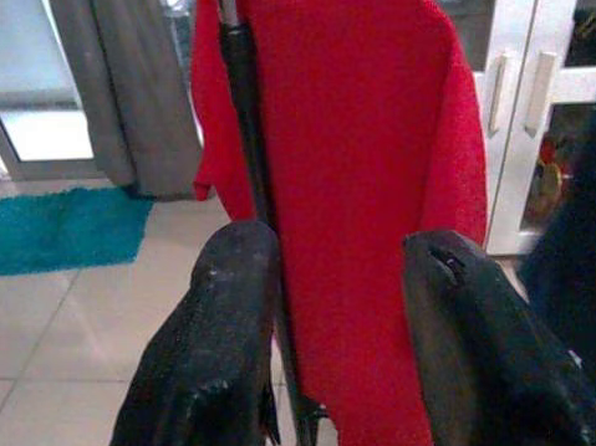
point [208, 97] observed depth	20.1in
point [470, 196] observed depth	12.4in
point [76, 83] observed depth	45.0in
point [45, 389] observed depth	38.8in
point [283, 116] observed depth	17.2in
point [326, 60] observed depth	14.4in
